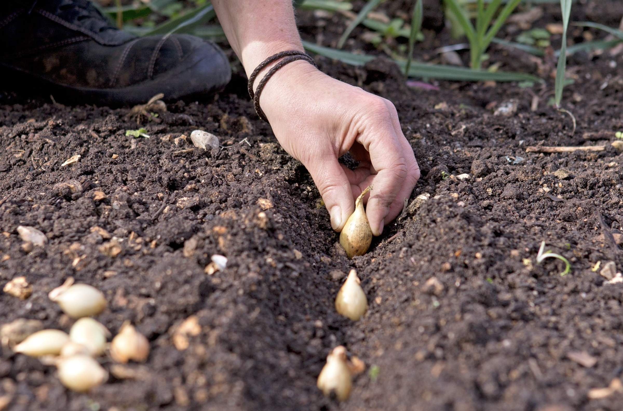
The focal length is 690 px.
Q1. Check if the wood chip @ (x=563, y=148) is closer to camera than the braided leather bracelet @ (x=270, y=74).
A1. no

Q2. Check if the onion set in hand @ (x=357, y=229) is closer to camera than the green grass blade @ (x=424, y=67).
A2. yes

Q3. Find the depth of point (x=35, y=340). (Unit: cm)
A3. 38.4 centimetres

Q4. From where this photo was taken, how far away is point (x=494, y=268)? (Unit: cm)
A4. 44.0 centimetres

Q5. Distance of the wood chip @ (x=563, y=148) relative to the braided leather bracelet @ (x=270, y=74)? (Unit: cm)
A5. 27.8 centimetres

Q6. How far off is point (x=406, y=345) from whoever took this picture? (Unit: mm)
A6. 397 millimetres

